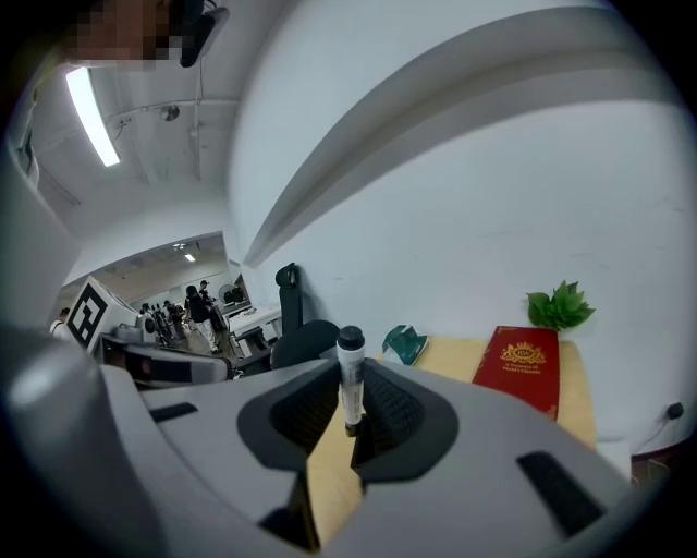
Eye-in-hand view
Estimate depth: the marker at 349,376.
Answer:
10 cm
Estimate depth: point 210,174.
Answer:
202 cm
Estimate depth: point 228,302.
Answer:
383 cm
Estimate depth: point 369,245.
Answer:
65 cm
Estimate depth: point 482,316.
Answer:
41 cm
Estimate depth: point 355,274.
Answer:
76 cm
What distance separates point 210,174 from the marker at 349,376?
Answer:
356 cm
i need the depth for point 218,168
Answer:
197 cm
